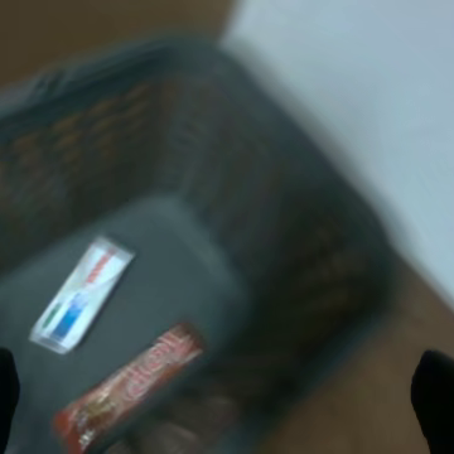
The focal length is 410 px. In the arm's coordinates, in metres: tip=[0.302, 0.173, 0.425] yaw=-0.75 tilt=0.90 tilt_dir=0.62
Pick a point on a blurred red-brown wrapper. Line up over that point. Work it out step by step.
Blurred red-brown wrapper: at (131, 377)
Where the gripper would land: (121, 402)
Offset right in the image ≈ 0.009 m
Offset up in the image ≈ 0.024 m
Image right, in the arm's axes = (cos(yaw), sin(yaw)) = (cos(-0.75), sin(-0.75)) = (0.732, -0.682)
Image up, in the arm's axes = (-sin(yaw), cos(yaw)) = (0.682, 0.732)
Move = offset right × image right + offset up × image up = 0.009 × (0.732, -0.682) + 0.024 × (0.682, 0.732) = (0.023, 0.011) m
New position = tip + move = (0.302, 0.173) + (0.023, 0.011) = (0.325, 0.184) m
Distance to move = √(0.023² + 0.011²) = 0.025 m
Already lined up (within 0.02 m)? 0.025 ≥ 0.02, so no
